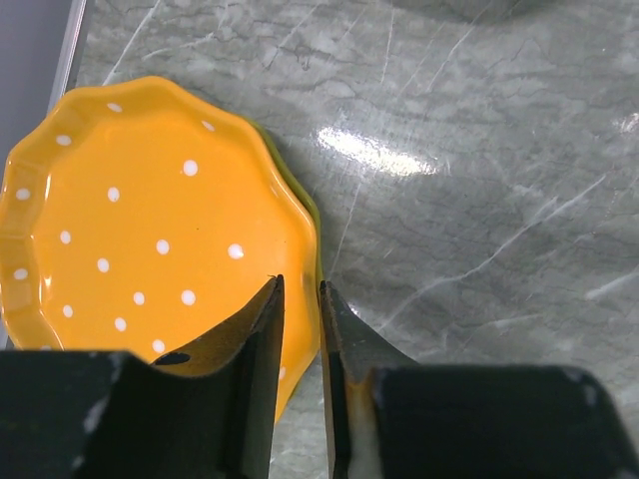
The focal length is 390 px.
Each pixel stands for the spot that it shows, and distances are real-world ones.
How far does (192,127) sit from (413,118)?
11.0 centimetres

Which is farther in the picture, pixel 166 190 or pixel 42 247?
pixel 42 247

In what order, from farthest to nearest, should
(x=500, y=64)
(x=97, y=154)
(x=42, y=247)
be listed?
1. (x=42, y=247)
2. (x=97, y=154)
3. (x=500, y=64)

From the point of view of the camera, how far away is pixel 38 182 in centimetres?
21.8

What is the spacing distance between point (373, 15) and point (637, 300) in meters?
0.187

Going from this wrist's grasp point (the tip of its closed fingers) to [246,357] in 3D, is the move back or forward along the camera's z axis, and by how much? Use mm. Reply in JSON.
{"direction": "back", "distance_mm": 69}

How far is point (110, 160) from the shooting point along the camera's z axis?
0.682 feet

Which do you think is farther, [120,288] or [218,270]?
[120,288]

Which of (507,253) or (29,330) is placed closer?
(507,253)

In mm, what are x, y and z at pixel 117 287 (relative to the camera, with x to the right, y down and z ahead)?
(-114, 26, 220)

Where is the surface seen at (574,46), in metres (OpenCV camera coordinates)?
(0.117, -0.089, 0.176)

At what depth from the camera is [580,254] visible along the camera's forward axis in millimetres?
185

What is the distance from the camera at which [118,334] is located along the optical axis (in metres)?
0.224

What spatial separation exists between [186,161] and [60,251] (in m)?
0.103

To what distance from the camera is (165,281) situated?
0.688 feet

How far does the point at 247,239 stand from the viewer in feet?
0.626

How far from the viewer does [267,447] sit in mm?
111

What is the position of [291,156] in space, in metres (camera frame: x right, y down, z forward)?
(-0.015, -0.047, 0.212)

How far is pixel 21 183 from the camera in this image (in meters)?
0.215

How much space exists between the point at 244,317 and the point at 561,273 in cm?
16.2

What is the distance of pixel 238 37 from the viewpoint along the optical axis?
0.696ft

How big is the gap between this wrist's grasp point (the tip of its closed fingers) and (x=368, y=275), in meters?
0.069

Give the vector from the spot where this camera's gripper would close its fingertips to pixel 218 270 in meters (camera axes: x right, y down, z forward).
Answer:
(-0.045, -0.003, 0.050)

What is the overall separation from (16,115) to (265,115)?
0.175 metres

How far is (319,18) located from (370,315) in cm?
15.9

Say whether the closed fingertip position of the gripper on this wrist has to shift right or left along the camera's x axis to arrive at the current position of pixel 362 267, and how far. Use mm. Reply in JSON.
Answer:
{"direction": "right", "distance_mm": 30}

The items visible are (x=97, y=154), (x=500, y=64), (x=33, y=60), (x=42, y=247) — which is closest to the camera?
(x=500, y=64)
